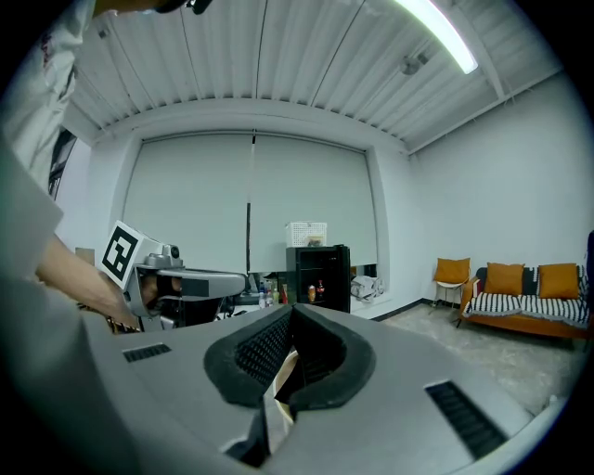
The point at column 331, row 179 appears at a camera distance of 6.0 feet.
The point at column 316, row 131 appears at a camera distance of 5.7 feet.
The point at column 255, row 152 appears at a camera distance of 5.4 feet.
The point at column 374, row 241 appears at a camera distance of 6.2 feet.
